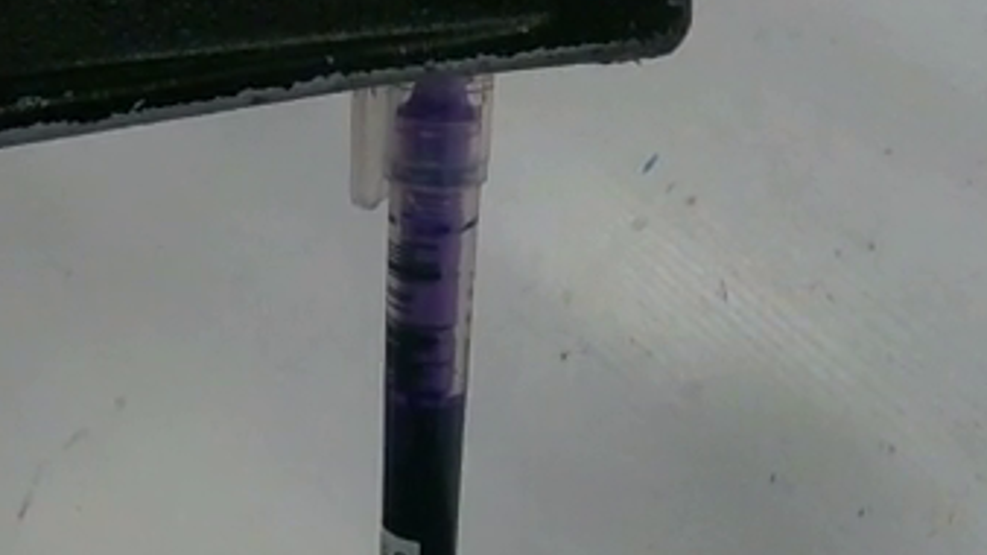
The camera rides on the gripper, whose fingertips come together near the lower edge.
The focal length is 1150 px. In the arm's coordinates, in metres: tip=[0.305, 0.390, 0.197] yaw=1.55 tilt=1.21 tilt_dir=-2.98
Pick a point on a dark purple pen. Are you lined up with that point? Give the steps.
Dark purple pen: pixel (436, 144)
Spot straight below the gripper: (401, 542)
Error right in the picture ≈ 0.023 m
Error up in the picture ≈ 0.031 m
Picture right, in the arm's axes = (cos(yaw), sin(yaw)) = (cos(1.55), sin(1.55)) = (0.021, 1.000)
Picture up, in the arm's axes = (-sin(yaw), cos(yaw)) = (-1.000, 0.021)
Move = error right × picture right + error up × picture up = 0.023 × (0.021, 1.000) + 0.031 × (-1.000, 0.021) = (-0.031, 0.024) m
New position = tip + move = (0.305, 0.390) + (-0.031, 0.024) = (0.274, 0.414) m
Length of the move = √((-0.031)² + 0.024²) = 0.039 m
Lined up (within 0.02 m)? 0.039 ≥ 0.02, so no
